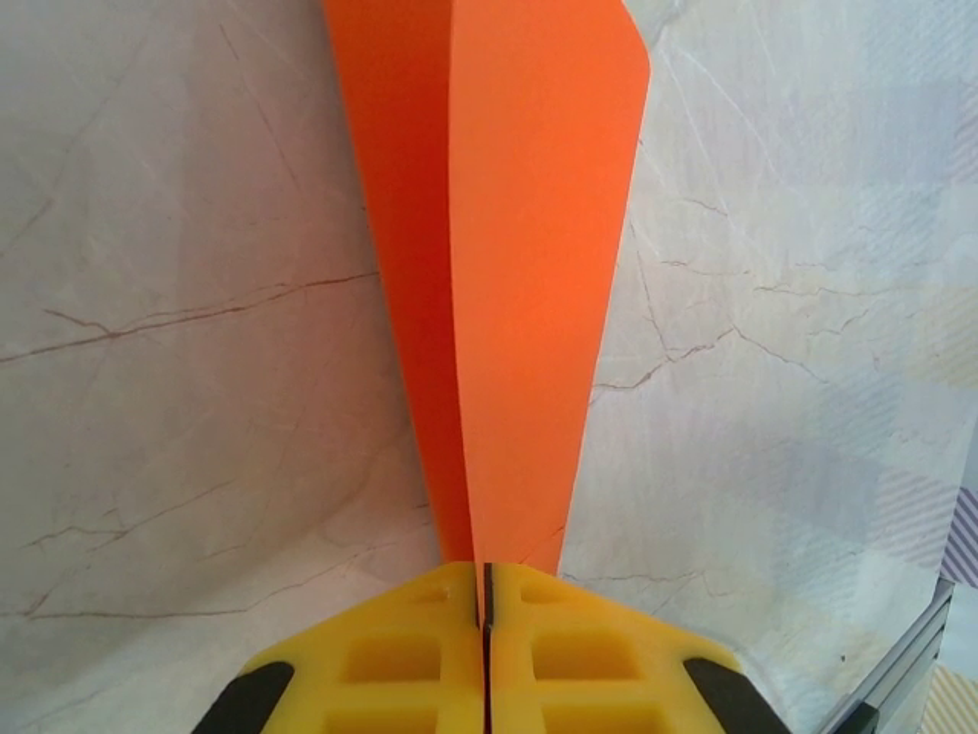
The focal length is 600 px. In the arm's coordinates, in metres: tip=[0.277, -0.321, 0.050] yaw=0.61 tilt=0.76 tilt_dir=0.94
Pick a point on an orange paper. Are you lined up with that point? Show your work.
Orange paper: at (494, 110)
Spot straight below the gripper: (376, 525)
Offset right in the picture ≈ 0.024 m
Offset up in the picture ≈ 0.076 m
Picture right, in the arm's axes = (cos(yaw), sin(yaw)) = (cos(0.61), sin(0.61)) = (0.820, 0.573)
Picture up, in the arm's axes = (-sin(yaw), cos(yaw)) = (-0.573, 0.820)
Move = offset right * picture right + offset up * picture up = 0.024 * (0.820, 0.573) + 0.076 * (-0.573, 0.820) = (-0.024, 0.076) m
New position = tip + move = (0.277, -0.321) + (-0.024, 0.076) = (0.253, -0.245) m
Length of the move = sqrt((-0.024)^2 + 0.076^2) = 0.080 m
Lined up (within 0.02 m)? 0.080 >= 0.02, so no
